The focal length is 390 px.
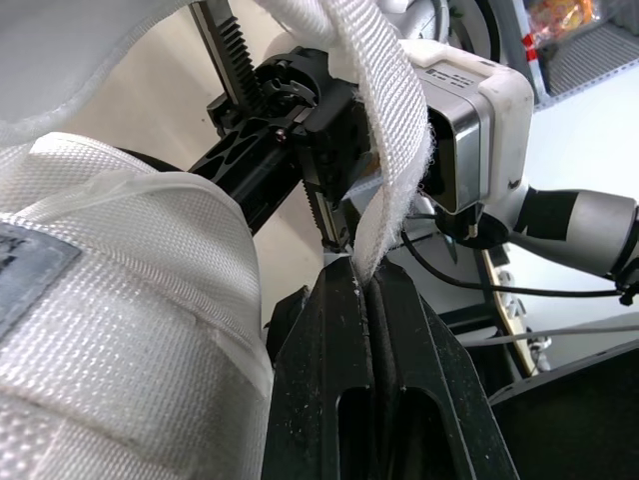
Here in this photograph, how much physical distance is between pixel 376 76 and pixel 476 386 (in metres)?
0.054

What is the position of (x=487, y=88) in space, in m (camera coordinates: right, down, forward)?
(0.048, -0.043, 0.112)

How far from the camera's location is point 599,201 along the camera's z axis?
0.291 meters

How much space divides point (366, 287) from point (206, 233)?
47 millimetres

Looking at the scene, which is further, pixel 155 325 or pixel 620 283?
pixel 620 283

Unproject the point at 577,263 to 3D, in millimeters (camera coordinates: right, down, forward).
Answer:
(199, 19, 304)

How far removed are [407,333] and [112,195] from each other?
2.74 inches

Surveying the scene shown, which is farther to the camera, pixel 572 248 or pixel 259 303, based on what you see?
pixel 572 248

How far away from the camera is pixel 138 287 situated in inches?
3.01

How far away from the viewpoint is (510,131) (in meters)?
0.116

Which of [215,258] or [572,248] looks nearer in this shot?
[215,258]

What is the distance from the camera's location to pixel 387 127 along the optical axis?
0.072 meters

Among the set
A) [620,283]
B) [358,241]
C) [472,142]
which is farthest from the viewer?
[620,283]

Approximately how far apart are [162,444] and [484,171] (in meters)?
0.115

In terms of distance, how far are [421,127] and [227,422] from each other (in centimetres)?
7.0

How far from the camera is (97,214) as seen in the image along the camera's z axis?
8.1 centimetres

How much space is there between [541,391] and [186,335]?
0.270 meters

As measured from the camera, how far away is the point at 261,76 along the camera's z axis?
0.488 ft

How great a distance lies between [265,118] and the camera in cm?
14.5

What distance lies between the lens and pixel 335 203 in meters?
0.161

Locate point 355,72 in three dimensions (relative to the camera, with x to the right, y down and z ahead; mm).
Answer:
(6, -29, 68)

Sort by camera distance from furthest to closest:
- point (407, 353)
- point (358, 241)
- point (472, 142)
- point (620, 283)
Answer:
1. point (620, 283)
2. point (472, 142)
3. point (358, 241)
4. point (407, 353)

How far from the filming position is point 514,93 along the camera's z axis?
0.364 feet
